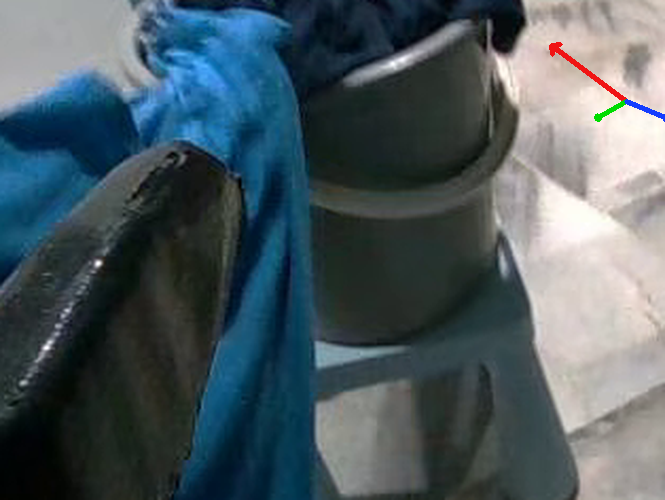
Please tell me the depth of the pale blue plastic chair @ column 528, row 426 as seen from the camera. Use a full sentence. The camera is separated from the pale blue plastic chair @ column 528, row 426 by 90.7 cm.
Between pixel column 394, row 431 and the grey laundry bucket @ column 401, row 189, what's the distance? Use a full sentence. In the real scene, pixel column 394, row 431 and the grey laundry bucket @ column 401, row 189 are separated by 51.2 cm, point to point.
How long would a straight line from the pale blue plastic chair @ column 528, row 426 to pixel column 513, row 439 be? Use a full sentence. Between the pale blue plastic chair @ column 528, row 426 and pixel column 513, row 439, the distance is 3.0 cm.
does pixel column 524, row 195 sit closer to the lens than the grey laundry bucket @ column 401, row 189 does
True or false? False.
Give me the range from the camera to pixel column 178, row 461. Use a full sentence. Pixel column 178, row 461 sits 8.8 cm from the camera.
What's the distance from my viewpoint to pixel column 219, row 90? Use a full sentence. Seen from the camera, pixel column 219, row 90 lies at a depth of 56.7 cm.
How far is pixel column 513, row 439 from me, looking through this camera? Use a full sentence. From the lens, pixel column 513, row 439 is about 92.8 cm away.
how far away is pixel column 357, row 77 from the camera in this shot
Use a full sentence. Measured from the camera, pixel column 357, row 77 is 59.7 cm away.
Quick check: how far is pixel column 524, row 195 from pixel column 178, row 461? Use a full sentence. From pixel column 524, row 195 to pixel column 178, row 461 it is 133.1 cm.
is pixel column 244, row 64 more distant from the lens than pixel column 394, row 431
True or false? False.
